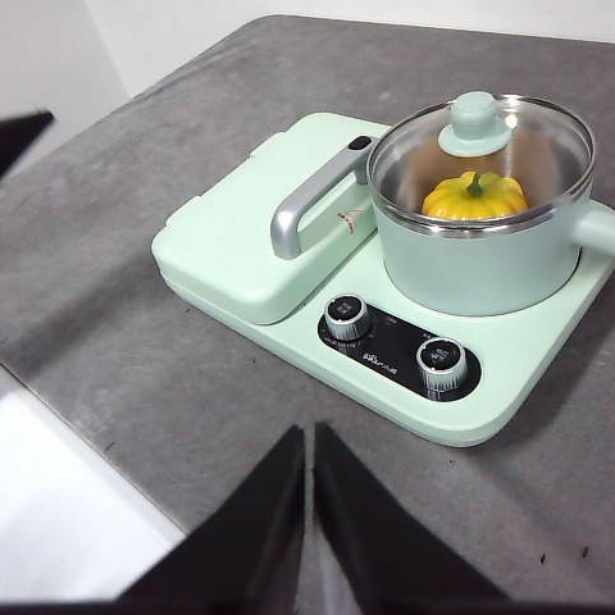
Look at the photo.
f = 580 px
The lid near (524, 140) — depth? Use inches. 17.4
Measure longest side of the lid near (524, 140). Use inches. 6.1
